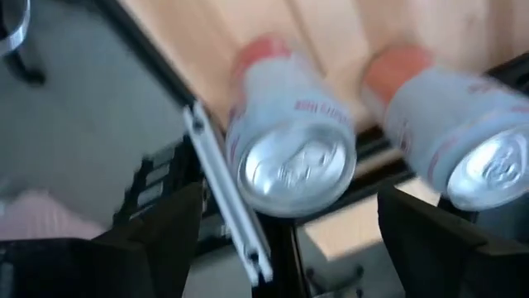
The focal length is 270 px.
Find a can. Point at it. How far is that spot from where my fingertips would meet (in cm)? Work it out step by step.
Where the fingertips would meet: at (293, 195), depth ≈ 10.9 cm
Can: at (449, 112), depth ≈ 14.5 cm
Forward = object depth - fingertip depth = 14.5 - 10.9 = 3.6 cm
Right of the fingertips ≈ 8.9 cm
Down from the fingertips ≈ -3.9 cm
Total distance = sqrt(forward^2 + right^2 + down^2) = sqrt(3.6^2 + 8.9^2 + (-3.9)^2) = 10.4 cm
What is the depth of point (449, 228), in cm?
6.9
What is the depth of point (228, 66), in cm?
21.3
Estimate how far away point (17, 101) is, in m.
0.927
